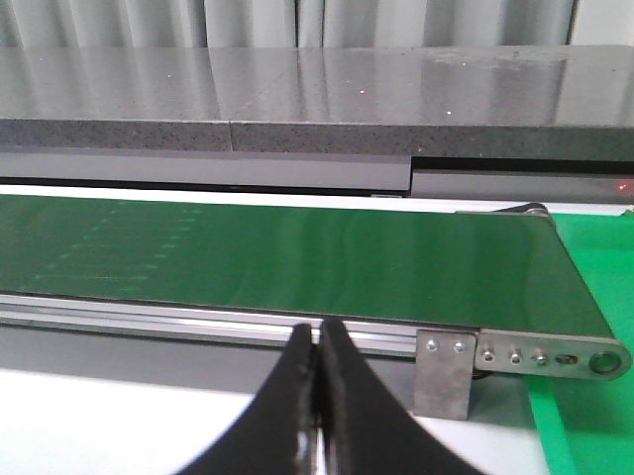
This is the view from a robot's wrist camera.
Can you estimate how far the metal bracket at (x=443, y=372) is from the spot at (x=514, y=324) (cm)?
about 5.2 centimeters
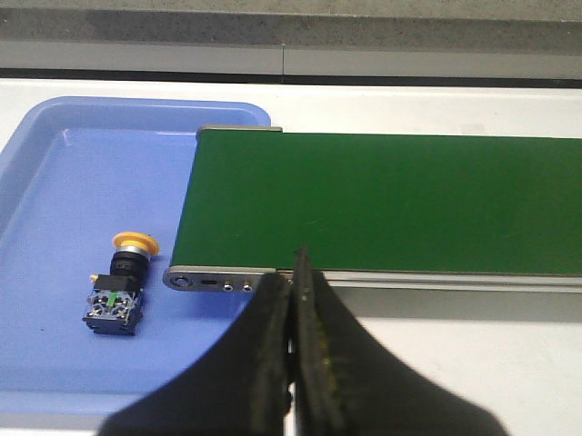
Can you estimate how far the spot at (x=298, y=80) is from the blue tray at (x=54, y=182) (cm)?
about 31.1 centimeters
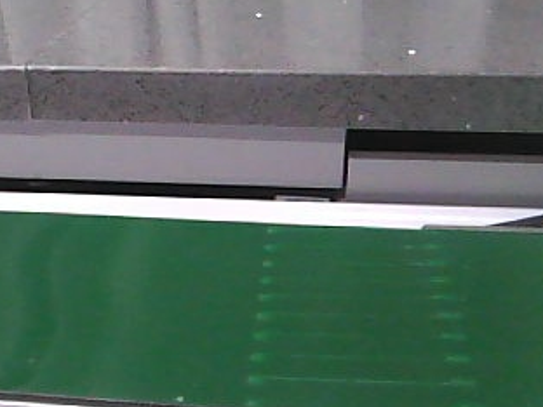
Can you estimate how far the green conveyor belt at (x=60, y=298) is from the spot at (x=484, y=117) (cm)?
about 33.7 centimeters
